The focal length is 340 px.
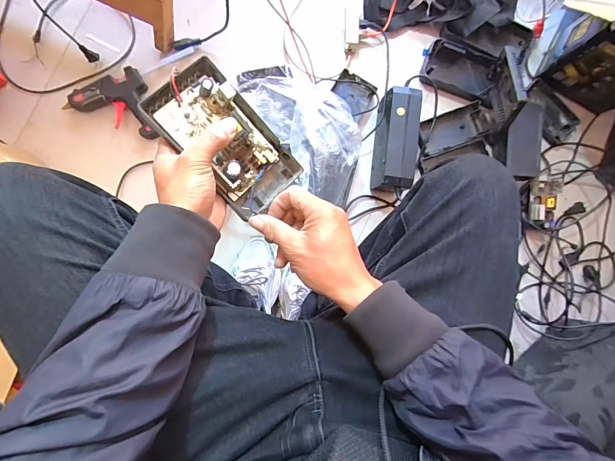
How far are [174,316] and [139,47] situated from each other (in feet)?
2.393

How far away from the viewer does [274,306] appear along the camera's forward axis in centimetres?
74.0

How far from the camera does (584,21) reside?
0.716 meters

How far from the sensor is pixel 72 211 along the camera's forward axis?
320mm

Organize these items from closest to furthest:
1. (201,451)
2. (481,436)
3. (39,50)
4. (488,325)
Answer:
(481,436)
(201,451)
(488,325)
(39,50)

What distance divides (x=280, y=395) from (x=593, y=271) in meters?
0.840

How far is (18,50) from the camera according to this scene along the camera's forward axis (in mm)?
748

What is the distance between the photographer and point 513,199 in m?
0.405

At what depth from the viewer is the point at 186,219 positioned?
0.322 metres

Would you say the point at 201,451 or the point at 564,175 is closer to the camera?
the point at 201,451

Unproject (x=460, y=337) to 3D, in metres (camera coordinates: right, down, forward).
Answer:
(0.138, 0.097, 0.307)

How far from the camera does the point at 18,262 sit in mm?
289

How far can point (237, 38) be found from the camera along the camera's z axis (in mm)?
787

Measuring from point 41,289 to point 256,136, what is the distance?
26.1cm

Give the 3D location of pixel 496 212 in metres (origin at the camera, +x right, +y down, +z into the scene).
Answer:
(0.220, -0.020, 0.396)

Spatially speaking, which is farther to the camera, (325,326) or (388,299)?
(325,326)

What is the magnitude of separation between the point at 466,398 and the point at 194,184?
0.307 m

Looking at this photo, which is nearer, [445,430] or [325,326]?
[445,430]

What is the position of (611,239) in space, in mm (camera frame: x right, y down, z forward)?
(746, 23, 837)

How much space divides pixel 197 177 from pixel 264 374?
0.209m

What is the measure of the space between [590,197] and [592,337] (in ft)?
1.042

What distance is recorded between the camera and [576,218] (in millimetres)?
793

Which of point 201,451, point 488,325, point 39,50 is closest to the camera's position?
point 201,451
